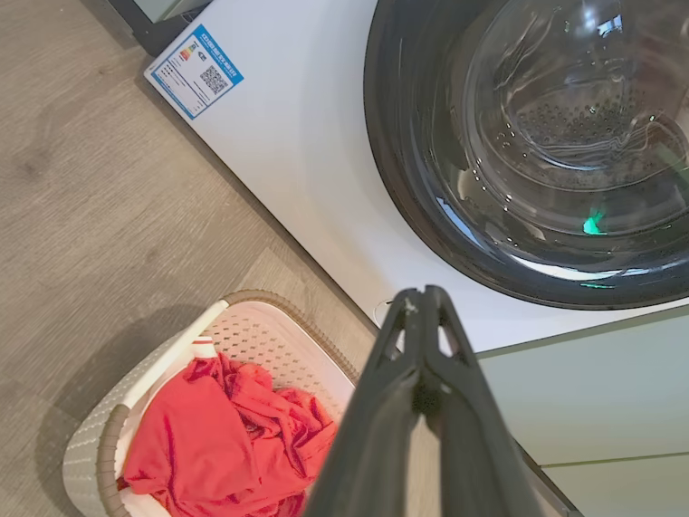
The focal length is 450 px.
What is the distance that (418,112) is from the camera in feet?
1.48

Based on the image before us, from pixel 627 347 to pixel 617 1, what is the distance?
49.5 cm

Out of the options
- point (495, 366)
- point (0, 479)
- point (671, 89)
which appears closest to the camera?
point (671, 89)

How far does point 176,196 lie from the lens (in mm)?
601

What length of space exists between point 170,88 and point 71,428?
386mm

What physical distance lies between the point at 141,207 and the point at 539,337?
56.3 cm

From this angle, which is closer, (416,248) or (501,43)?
(501,43)

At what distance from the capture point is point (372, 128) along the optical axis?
47.6 cm

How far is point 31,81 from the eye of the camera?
52.1 centimetres

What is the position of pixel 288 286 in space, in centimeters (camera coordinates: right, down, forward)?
(-8.0, 4.1, 68.5)

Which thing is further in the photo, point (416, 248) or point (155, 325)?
point (416, 248)

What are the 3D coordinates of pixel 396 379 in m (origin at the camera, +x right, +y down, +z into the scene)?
(0.010, 0.022, 0.083)

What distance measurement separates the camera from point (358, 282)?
0.70m

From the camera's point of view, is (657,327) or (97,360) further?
(657,327)

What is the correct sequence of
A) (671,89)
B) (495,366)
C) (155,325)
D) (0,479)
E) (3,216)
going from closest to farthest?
(671,89) → (0,479) → (3,216) → (155,325) → (495,366)

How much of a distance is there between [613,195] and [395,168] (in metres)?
0.25

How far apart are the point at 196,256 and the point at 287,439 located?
0.25 meters

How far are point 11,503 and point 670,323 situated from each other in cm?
74.6

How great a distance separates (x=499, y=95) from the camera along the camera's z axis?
443 millimetres

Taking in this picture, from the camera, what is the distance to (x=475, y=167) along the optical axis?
48.2cm

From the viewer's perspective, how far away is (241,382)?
1.650 ft

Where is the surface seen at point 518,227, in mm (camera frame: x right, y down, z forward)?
(205, -36, 502)

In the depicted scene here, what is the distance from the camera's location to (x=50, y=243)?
0.49 meters
